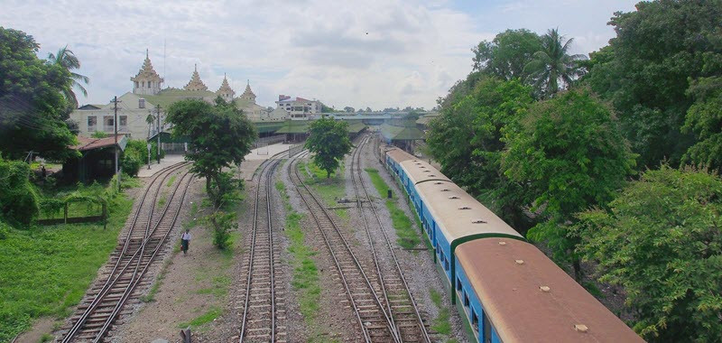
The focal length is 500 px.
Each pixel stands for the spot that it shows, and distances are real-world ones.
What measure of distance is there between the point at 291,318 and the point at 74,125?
41.9m

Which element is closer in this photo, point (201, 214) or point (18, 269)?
point (18, 269)

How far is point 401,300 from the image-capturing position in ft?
51.5

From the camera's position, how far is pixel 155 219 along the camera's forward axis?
26.1 metres

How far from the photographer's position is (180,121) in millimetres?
29000

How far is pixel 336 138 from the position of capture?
130 ft

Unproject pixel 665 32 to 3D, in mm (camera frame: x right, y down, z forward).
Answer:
(13513, -6146, 22234)

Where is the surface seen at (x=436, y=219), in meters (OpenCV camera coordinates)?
(2.59, 1.66, 17.20)

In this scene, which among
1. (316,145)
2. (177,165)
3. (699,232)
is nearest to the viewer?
(699,232)

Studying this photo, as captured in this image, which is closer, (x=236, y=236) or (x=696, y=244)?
(x=696, y=244)

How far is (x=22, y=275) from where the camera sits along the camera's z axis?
17.0m

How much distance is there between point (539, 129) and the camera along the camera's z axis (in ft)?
55.0

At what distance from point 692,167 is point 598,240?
13.3 feet

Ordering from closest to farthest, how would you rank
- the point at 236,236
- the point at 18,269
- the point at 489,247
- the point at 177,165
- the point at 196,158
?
the point at 489,247 → the point at 18,269 → the point at 236,236 → the point at 196,158 → the point at 177,165

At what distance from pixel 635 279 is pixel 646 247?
2.29 feet

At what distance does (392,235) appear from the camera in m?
24.0

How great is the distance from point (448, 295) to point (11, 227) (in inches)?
726

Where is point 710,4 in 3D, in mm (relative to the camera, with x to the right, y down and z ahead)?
(14425, -6868, 20672)

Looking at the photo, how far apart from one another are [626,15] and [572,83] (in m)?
11.1

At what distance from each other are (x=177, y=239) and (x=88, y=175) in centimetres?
1874

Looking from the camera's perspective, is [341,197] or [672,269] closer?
[672,269]

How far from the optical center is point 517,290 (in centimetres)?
987

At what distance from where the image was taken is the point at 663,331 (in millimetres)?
10016
